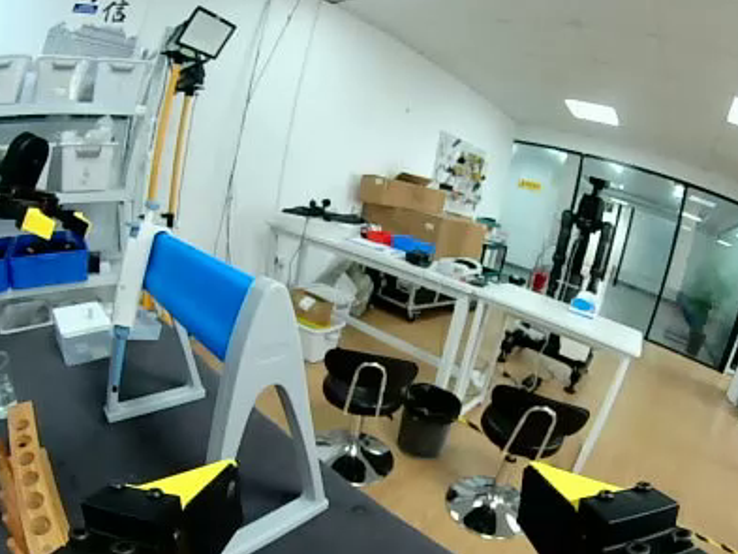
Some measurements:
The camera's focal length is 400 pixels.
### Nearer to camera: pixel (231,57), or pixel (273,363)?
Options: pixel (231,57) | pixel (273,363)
pixel (273,363)

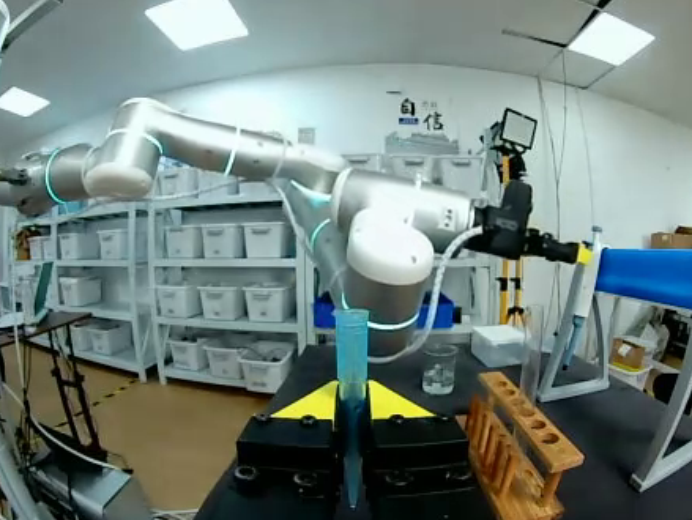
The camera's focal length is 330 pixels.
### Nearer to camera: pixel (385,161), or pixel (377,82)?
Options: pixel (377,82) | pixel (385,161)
pixel (385,161)

